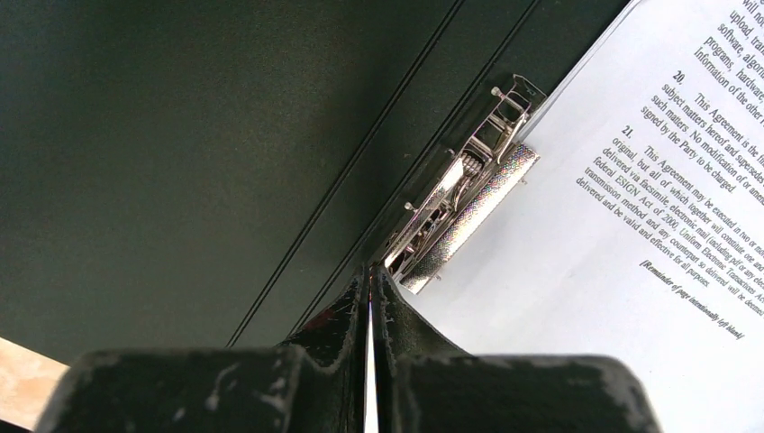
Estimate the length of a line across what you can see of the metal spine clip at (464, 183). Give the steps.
Actual size ≈ 2.3 cm
Edge pixels: (445, 169), (494, 206)
Size in the image = √((494 − 445)² + (206 − 169)²) = 61 px
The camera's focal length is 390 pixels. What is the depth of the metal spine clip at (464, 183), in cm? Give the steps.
Depth = focal length × actual size / size in the image = 390 × 2.3 / 61 = 14.7 cm
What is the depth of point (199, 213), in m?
0.145
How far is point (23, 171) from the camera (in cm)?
13.8
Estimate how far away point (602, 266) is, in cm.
15.5
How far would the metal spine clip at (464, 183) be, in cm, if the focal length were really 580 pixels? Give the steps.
Depth = focal length × actual size / size in the image = 580 × 2.3 / 61 = 21.9 cm
